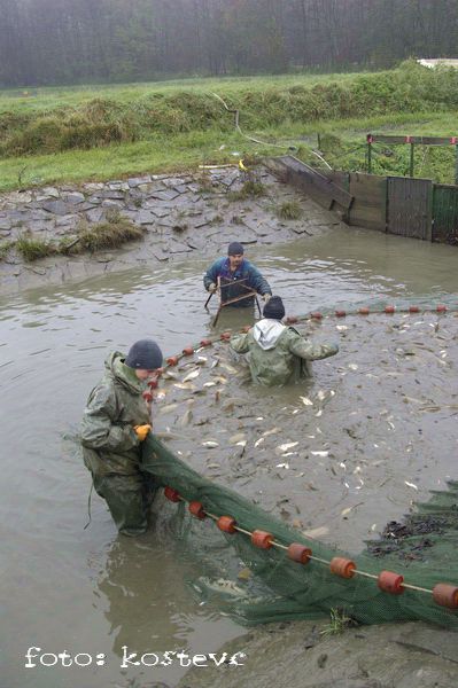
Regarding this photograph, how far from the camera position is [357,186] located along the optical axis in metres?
17.3

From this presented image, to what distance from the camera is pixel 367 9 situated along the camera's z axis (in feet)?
128

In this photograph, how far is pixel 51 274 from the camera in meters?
14.3

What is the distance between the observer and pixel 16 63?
38.6m

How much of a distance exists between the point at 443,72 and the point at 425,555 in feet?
93.0

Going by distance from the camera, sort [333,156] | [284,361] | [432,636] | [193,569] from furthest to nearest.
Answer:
[333,156], [284,361], [193,569], [432,636]

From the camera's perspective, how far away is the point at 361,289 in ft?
41.5

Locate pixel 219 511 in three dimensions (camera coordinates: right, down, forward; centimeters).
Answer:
(-7, 126, 511)

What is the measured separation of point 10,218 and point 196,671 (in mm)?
13215

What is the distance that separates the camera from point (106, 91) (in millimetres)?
25828

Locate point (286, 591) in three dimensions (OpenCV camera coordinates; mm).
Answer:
(386, 1665, 4594)

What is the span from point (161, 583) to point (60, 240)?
435 inches

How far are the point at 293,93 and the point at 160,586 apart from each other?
73.5 ft

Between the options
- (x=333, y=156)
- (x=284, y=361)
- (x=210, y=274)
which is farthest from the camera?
(x=333, y=156)

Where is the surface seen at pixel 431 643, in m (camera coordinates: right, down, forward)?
(1.10, 1.64, 3.73)

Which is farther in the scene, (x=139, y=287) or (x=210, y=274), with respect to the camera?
(x=139, y=287)

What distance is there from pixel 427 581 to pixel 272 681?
1075mm

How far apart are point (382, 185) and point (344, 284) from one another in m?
4.77

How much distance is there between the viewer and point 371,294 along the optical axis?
12375 mm

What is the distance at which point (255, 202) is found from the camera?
17781mm

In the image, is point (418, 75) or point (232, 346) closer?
point (232, 346)

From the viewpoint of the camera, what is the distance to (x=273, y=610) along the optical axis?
455cm

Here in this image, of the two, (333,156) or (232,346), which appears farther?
(333,156)
